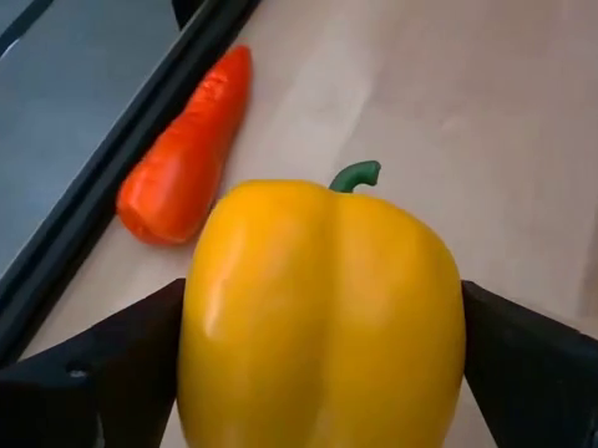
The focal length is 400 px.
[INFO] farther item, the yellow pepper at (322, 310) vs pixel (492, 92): pixel (492, 92)
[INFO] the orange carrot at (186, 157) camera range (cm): 19.4
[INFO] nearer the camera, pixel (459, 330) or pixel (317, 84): pixel (459, 330)
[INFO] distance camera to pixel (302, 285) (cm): 8.6
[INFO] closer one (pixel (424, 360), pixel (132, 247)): pixel (424, 360)
